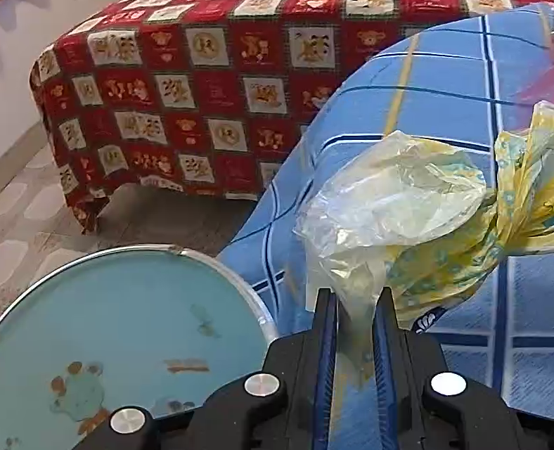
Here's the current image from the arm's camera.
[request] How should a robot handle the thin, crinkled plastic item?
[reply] Pinch it gently and lift it slowly so that the thin plastic doesn't tear or slip.
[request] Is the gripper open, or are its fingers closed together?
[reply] Nearly closed
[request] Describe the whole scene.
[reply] A black gripper is in front of a crumpled, partly see-through plastic item with yellow patterning, over a blue checked cloth. A round, light-blue object with a pale rim and brownish marks is at the lower left. Behind them is a red patchwork-patterned cloth, with a tiled floor at the left.
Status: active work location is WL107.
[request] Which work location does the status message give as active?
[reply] The active work location is WL107.
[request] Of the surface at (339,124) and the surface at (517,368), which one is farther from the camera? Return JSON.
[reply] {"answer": "surface at (339,124)"}
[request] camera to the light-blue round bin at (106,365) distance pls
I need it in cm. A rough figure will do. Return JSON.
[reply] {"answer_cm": 33}
